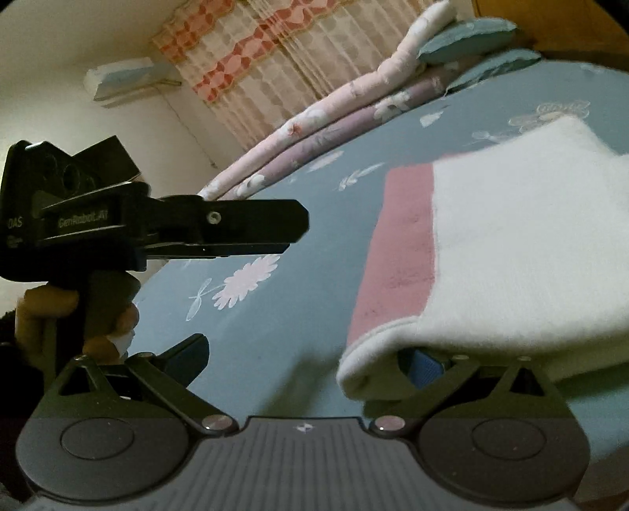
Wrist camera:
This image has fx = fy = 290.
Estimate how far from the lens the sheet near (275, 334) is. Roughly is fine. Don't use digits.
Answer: one foot
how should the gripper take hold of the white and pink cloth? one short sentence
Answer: Pinch it gently through all its layers at an edge and lift slowly so it doesn't come undone.
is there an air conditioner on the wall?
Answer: Yes, at the upper left.
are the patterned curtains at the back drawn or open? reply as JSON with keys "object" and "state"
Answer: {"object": "curtains", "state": "drawn"}
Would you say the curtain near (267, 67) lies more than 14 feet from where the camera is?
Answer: no
